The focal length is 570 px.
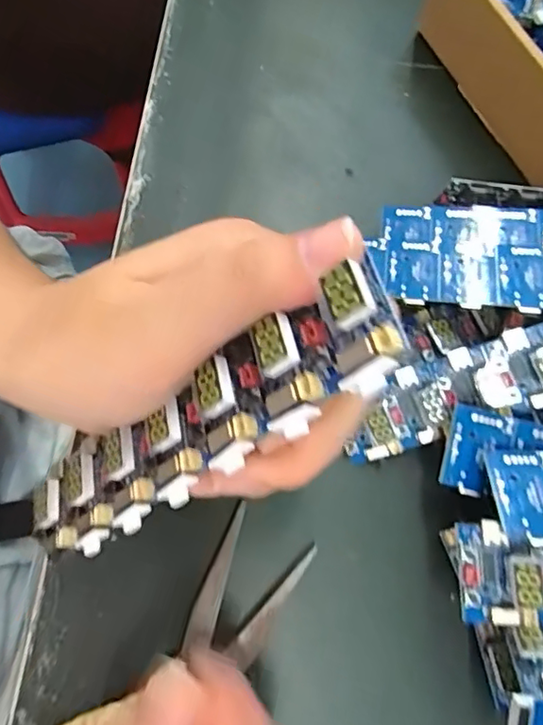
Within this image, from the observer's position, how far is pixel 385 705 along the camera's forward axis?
231 mm

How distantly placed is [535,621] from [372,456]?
71 millimetres

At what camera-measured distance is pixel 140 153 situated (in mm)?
268

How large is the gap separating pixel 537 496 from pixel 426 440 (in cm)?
4.3

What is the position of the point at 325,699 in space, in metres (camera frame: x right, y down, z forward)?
(0.018, 0.118, 0.234)

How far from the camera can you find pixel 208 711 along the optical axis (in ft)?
0.538

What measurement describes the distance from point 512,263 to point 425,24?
0.493 feet

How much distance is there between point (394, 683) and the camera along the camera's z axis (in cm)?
23.4

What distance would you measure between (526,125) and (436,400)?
142 mm

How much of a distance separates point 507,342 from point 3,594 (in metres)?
0.366

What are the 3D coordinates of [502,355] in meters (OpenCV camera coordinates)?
(0.087, -0.006, 0.226)

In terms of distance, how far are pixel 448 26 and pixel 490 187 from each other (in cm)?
9.6

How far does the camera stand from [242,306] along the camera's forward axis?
0.127 metres

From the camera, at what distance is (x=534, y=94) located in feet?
0.805

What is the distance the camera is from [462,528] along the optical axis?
0.204 m

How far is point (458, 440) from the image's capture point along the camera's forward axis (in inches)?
8.45

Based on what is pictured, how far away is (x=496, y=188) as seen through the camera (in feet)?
0.810

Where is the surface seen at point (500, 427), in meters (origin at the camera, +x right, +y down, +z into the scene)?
(0.080, 0.019, 0.215)
